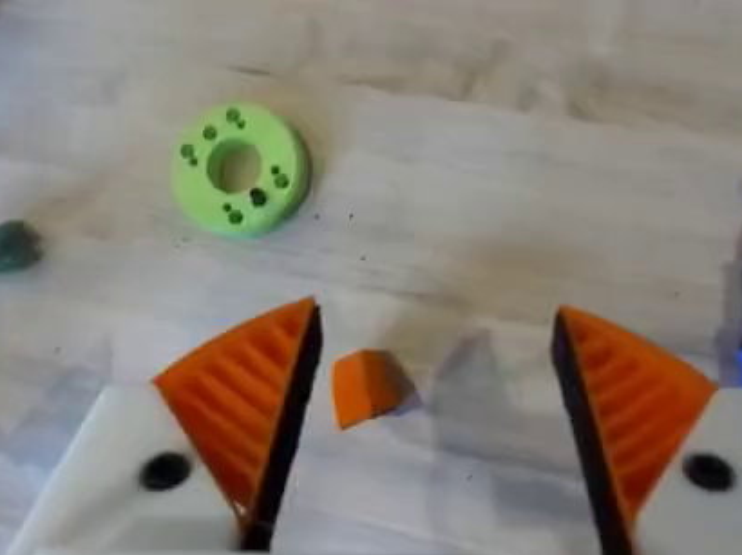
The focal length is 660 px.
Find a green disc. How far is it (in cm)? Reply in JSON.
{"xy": [239, 214], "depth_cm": 44.1}
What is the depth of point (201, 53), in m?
0.471
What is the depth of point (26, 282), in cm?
47.2
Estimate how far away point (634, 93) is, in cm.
42.7
